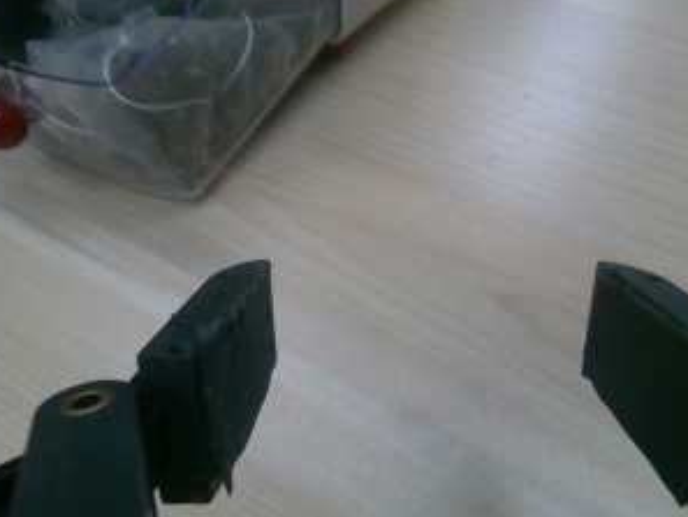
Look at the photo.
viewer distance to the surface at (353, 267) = 180mm
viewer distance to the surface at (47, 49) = 162mm
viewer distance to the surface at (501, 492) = 135mm
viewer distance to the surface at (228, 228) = 192mm
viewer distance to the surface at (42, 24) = 191mm
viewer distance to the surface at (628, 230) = 189mm
